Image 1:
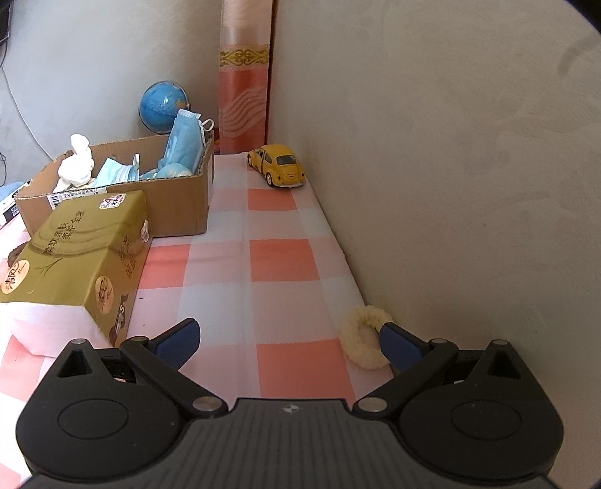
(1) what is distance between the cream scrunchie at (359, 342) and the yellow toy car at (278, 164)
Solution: 25.1 centimetres.
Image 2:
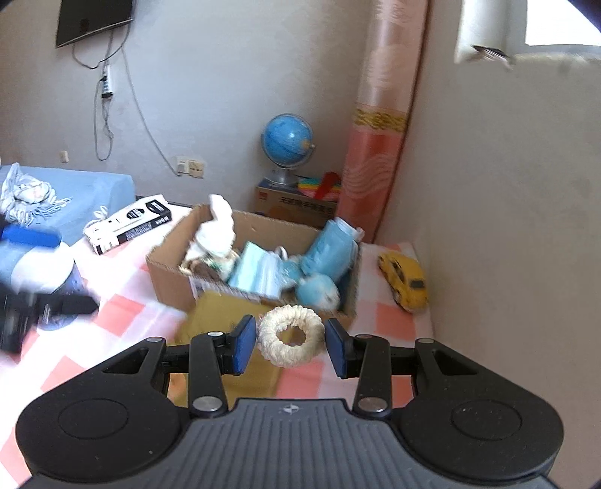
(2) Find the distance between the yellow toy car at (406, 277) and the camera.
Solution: 35.9 centimetres.
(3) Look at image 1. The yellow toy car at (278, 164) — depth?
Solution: 34.0 centimetres.
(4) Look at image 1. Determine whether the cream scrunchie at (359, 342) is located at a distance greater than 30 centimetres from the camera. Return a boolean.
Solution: False
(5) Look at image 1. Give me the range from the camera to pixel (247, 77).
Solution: 67.2 centimetres.
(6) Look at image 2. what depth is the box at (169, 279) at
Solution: 27.5 centimetres.
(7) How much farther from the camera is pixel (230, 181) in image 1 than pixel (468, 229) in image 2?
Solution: 6.2 centimetres.
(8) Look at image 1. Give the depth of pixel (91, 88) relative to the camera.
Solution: 82.6 centimetres.
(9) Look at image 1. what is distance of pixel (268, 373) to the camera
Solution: 15.9 centimetres.
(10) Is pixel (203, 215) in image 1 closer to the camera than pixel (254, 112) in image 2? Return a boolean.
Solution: True
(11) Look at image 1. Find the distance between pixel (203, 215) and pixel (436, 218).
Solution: 19.8 centimetres.
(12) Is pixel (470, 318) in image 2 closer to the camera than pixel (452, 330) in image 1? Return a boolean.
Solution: False
